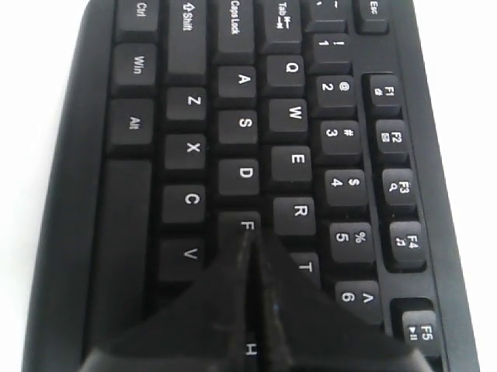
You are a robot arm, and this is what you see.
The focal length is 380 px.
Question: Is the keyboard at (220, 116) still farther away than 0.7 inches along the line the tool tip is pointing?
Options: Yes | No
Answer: Yes

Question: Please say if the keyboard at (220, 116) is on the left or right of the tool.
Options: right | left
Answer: left

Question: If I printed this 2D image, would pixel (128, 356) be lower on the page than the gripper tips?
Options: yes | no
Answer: yes

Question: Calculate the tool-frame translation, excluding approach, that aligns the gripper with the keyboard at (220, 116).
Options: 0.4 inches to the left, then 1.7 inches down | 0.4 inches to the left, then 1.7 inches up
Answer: 0.4 inches to the left, then 1.7 inches up

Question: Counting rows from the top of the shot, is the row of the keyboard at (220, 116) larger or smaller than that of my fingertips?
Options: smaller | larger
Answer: smaller

